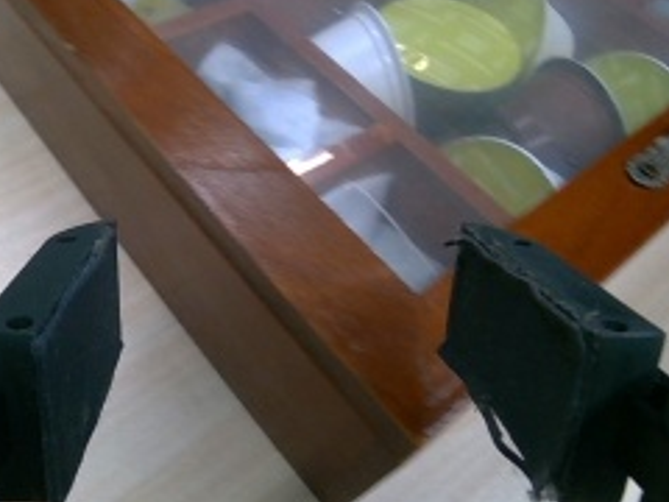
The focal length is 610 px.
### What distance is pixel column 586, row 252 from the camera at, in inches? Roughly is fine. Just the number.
6

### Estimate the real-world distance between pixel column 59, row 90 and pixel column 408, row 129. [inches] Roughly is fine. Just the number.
4

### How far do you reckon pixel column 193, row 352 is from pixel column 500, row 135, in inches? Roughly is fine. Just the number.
4

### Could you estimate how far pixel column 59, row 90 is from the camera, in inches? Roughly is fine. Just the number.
6

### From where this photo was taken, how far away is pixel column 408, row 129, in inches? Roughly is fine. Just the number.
7

